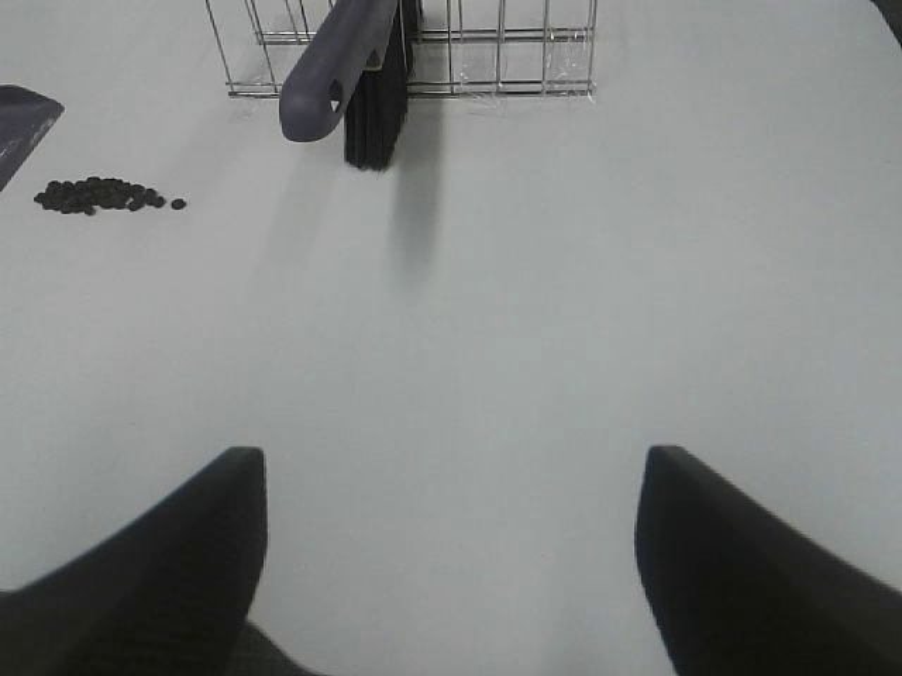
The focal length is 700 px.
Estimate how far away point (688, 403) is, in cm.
38.5
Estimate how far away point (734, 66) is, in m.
0.574
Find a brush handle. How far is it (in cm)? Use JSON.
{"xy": [348, 42], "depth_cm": 38.1}
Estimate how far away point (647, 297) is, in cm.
43.2
